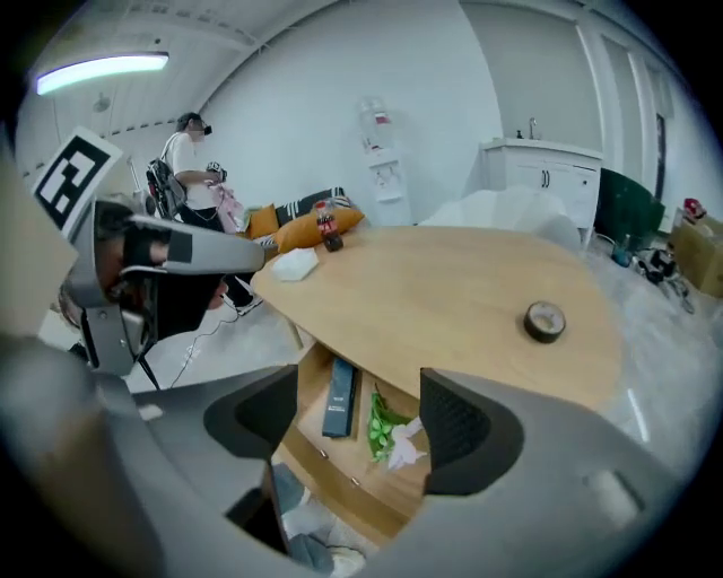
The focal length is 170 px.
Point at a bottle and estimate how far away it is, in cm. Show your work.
Pixel: (332, 239)
Endpoints: (319, 202), (335, 249)
Span in the image = sqrt((335 - 319)**2 + (249 - 202)**2) = 50 px
Real span ~ 15.3 cm
Depth = focal length * real span / span in the image = 170 * 15.3 / 50 = 52.0 cm
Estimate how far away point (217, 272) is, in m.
0.103
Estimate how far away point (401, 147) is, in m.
1.281
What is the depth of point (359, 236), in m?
0.611
